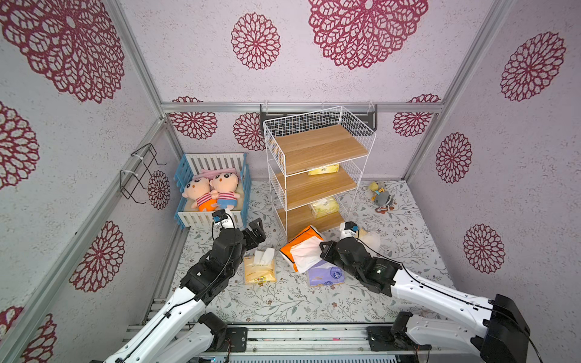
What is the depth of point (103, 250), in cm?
68.8
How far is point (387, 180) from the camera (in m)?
1.254
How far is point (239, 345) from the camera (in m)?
0.749
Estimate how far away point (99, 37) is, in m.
0.665
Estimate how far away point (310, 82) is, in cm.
89.3
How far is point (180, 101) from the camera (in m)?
0.942
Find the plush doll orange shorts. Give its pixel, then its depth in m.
(199, 190), 1.020 m
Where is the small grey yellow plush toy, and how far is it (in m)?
(382, 198), 1.086 m
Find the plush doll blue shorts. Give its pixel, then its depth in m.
(226, 185), 1.009 m
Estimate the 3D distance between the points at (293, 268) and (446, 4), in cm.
98.4
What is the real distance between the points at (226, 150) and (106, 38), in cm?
56.5
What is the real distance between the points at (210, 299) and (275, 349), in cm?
37.7
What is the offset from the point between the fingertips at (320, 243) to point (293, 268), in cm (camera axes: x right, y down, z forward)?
-9.7, 8.3, -2.3
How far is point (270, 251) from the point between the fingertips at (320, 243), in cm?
20.0
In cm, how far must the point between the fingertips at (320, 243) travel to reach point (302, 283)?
20.4
